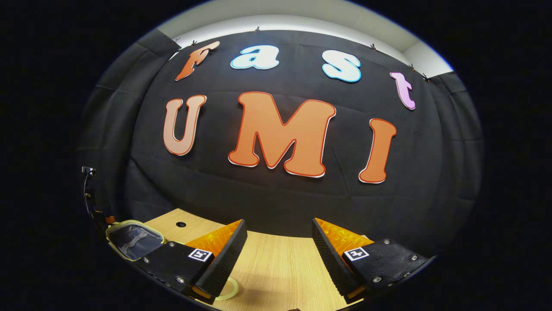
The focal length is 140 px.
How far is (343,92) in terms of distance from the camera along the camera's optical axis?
43.6 centimetres

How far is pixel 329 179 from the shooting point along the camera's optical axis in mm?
468

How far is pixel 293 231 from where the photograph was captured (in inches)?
21.29

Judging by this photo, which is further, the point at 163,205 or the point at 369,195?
the point at 163,205

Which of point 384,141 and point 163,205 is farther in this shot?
point 163,205

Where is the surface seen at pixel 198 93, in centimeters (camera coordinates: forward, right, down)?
(47.7, -34.9, -32.7)

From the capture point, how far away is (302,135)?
451 millimetres

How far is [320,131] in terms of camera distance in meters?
0.447

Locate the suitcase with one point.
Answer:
(133,239)

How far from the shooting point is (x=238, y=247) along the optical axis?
10.3 cm

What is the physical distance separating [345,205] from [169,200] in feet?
2.837

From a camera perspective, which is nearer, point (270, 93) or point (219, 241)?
point (219, 241)

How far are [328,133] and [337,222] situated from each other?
1.375ft

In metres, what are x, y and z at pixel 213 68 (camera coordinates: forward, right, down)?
(0.479, -0.311, -0.493)

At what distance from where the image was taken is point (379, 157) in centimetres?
44.8

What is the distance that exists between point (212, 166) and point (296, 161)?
31.4 centimetres

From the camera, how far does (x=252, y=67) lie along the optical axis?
1.527 feet

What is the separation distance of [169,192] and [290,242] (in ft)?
2.119
